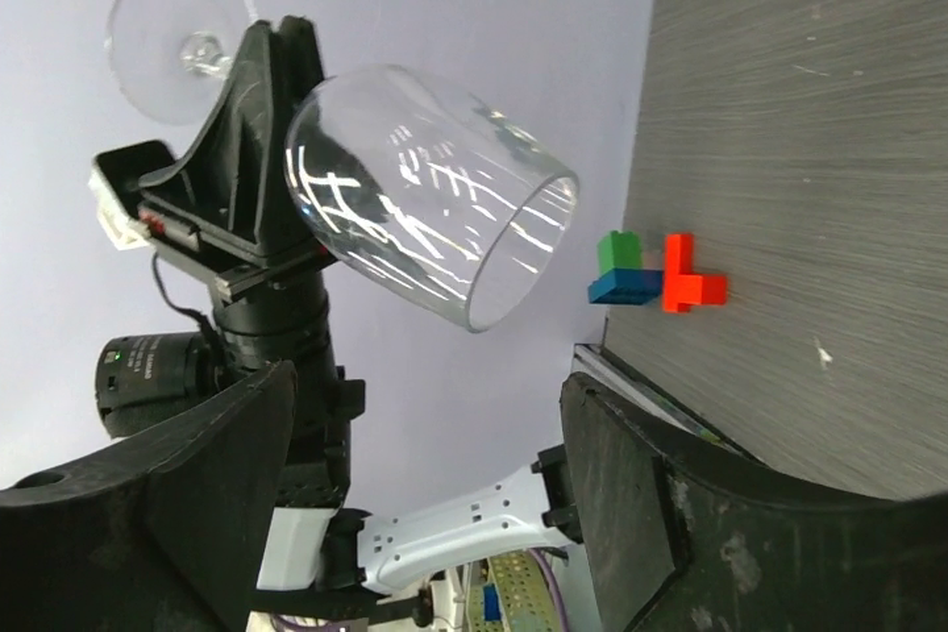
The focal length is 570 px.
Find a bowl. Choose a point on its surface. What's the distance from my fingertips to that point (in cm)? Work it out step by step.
Where the fingertips would meet: at (424, 382), depth ≈ 14.9 cm
Bowl: at (428, 198), depth ≈ 16.4 cm
Ahead = object depth - fingertip depth = 16.4 - 14.9 = 1.5 cm
Right of the fingertips ≈ 0.1 cm
Down from the fingertips ≈ -5.1 cm
Straight-line distance = sqrt(ahead^2 + right^2 + down^2) = sqrt(1.5^2 + 0.1^2 + (-5.1)^2) = 5.3 cm
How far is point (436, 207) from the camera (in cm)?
16.3
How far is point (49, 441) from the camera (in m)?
0.72
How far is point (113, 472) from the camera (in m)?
0.08
